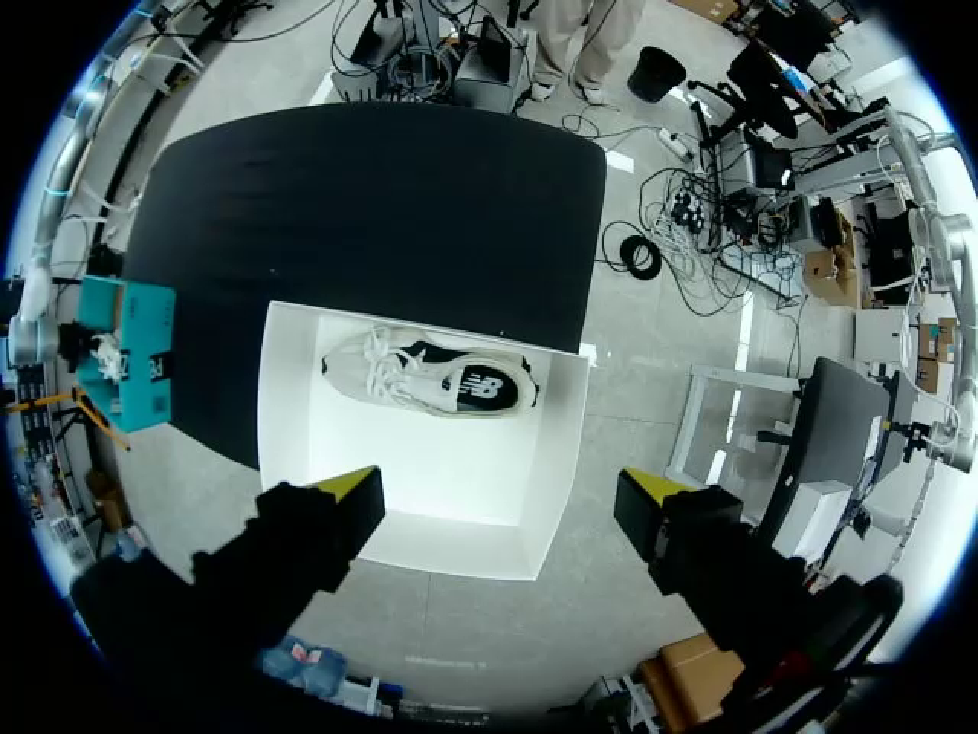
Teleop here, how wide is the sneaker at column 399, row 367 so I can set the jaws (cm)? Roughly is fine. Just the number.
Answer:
9
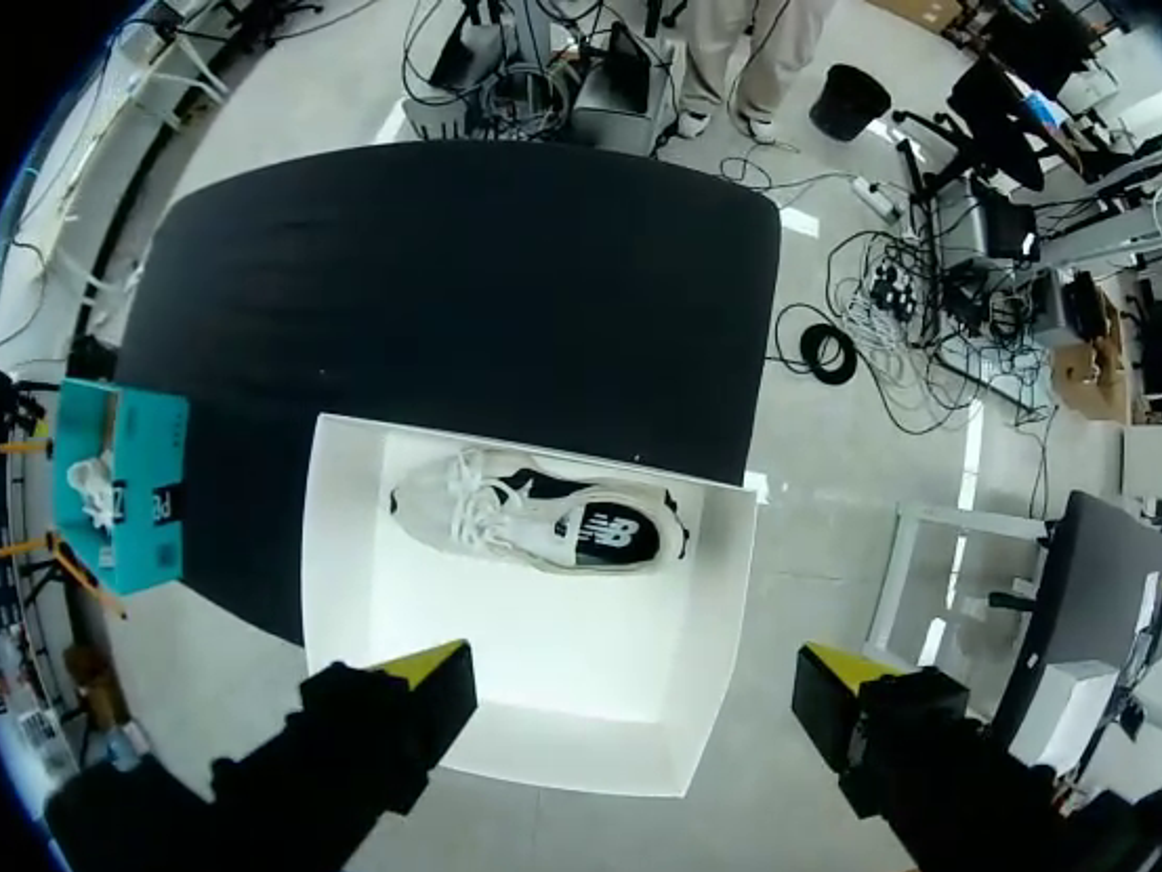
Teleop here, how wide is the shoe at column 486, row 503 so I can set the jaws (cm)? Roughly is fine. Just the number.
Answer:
8
